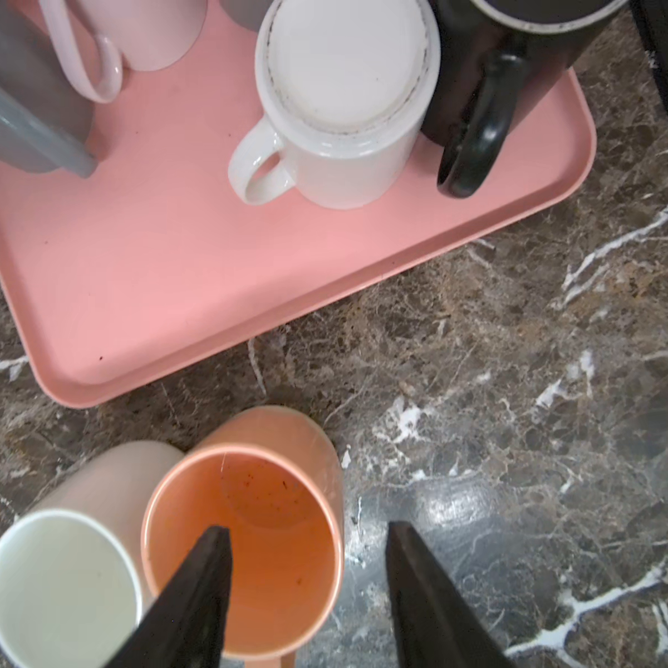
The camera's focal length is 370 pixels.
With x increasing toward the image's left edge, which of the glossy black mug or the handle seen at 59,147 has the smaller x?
the glossy black mug
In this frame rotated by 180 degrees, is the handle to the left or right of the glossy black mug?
right
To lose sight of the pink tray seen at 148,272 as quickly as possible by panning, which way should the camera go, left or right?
right
